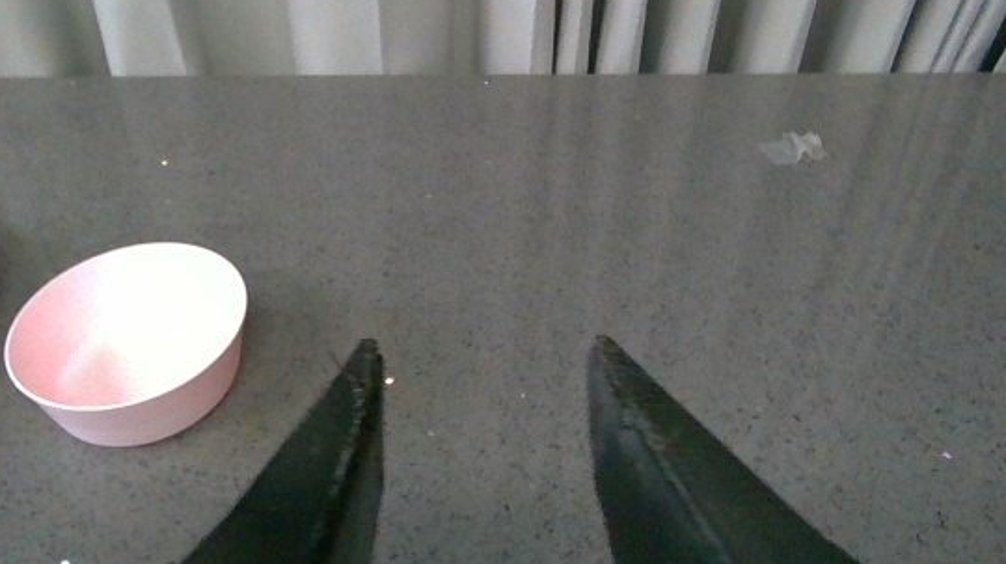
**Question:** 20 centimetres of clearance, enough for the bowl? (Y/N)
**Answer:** Y

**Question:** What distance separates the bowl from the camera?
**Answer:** 41.7 centimetres

